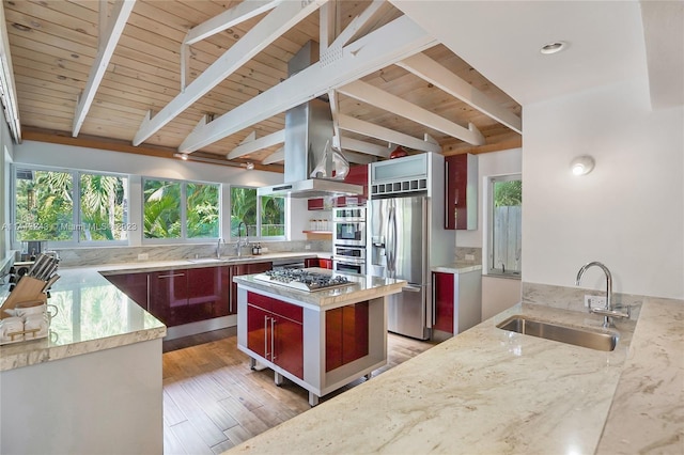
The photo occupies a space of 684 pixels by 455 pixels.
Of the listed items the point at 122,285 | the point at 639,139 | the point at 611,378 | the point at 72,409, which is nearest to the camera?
the point at 611,378

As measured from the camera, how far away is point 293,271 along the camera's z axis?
3.32 meters

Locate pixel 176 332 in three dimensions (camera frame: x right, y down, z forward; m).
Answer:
(-2.02, 1.29, 4.00)

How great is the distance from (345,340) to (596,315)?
1.66 meters

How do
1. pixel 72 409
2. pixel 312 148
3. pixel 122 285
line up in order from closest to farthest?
pixel 72 409, pixel 312 148, pixel 122 285

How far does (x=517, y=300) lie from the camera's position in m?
4.01

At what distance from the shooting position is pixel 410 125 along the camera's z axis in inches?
170

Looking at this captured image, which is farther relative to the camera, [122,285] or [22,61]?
[122,285]

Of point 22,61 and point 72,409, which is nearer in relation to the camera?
point 72,409

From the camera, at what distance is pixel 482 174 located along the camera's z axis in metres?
4.23

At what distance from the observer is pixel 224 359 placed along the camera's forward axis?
3381mm

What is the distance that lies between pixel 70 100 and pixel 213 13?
1.89 metres

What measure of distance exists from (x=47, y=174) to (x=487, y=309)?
5483mm

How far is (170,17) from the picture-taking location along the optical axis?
2.57 metres

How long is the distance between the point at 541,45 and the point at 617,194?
1.03 metres

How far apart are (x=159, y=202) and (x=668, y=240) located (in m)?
5.08

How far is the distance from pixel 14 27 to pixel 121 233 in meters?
2.40

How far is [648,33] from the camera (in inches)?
42.0

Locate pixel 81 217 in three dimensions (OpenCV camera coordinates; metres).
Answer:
(-3.10, -0.12, 3.90)

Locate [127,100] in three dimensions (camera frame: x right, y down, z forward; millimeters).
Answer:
(-2249, -1329, 3430)

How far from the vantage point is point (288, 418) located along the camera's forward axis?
2357 millimetres

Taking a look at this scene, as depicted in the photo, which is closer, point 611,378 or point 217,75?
point 611,378

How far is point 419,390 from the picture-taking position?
3.46ft
